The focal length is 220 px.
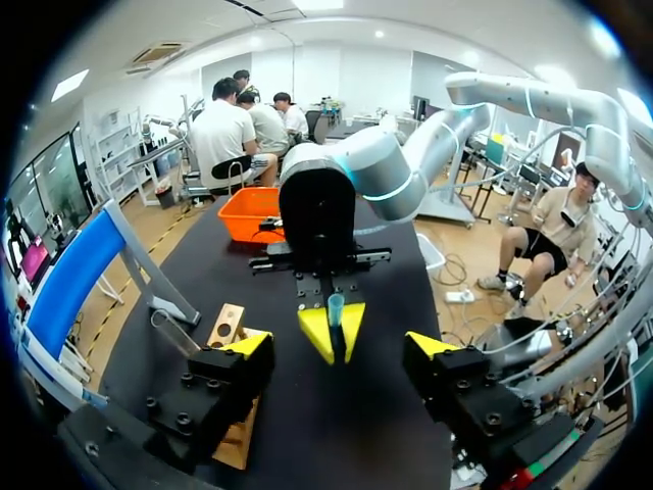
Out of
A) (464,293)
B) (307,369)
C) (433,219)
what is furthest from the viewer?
(433,219)

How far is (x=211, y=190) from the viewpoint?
141.4 cm

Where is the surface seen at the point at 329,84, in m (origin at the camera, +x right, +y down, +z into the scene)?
(-0.182, -3.817, 3.716)

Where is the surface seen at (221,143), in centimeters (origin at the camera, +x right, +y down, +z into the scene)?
(-77.7, -75.7, 116.9)

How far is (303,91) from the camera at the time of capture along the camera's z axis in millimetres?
3857

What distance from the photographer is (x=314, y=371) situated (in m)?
0.31

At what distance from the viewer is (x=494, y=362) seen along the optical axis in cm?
75.1

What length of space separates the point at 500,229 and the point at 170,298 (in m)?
2.97

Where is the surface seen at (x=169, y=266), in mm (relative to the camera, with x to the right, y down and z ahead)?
(-445, 30, 451)

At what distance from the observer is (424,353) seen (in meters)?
0.09

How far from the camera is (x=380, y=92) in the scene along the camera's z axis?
3.79 metres

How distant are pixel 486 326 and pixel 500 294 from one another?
1.326ft

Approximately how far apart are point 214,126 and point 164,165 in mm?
3798

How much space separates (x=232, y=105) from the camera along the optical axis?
112.8 centimetres

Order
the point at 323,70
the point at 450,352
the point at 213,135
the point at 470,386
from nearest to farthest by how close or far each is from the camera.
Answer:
1. the point at 470,386
2. the point at 450,352
3. the point at 213,135
4. the point at 323,70

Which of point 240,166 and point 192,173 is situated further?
point 192,173

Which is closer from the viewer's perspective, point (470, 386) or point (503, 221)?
point (470, 386)

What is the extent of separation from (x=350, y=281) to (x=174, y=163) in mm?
5463

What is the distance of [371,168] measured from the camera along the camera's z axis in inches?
11.53

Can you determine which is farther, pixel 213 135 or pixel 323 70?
pixel 323 70

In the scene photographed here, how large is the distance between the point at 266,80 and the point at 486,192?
5.21 metres

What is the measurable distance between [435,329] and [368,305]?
0.456 feet

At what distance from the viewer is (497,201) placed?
2.74m
